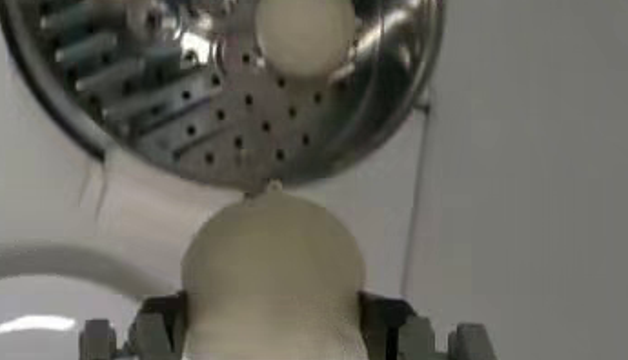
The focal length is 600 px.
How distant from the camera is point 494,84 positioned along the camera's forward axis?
2.016 feet

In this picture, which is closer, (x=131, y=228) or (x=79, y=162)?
(x=131, y=228)

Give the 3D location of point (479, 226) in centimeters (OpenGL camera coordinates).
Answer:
(15.3, -4.3, -58.4)

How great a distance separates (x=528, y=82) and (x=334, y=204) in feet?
0.714

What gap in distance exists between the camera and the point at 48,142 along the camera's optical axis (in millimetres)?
492

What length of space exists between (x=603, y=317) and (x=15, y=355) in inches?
18.63

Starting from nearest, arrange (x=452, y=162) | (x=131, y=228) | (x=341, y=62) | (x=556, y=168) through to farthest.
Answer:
1. (x=131, y=228)
2. (x=341, y=62)
3. (x=556, y=168)
4. (x=452, y=162)

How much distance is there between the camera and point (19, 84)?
19.10 inches

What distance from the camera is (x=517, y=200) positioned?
1.845 ft

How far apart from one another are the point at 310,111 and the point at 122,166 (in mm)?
165

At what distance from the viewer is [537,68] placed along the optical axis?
0.580 meters

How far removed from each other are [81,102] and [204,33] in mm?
103

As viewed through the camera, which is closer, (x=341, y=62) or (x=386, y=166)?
(x=341, y=62)

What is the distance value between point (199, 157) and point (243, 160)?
3.2cm

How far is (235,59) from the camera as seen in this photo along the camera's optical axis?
1.391 feet

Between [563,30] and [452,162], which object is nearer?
[563,30]

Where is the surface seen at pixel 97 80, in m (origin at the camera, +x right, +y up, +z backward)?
(-0.143, 0.065, -0.377)

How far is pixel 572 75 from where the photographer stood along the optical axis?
56.0 cm

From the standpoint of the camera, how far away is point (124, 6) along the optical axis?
15.30 inches

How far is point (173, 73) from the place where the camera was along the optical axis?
0.402 m

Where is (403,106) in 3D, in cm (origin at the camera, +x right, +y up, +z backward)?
(5.7, 4.9, -40.2)

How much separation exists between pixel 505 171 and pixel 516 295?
114 mm

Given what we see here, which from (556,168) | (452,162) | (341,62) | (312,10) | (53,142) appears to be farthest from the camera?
(452,162)
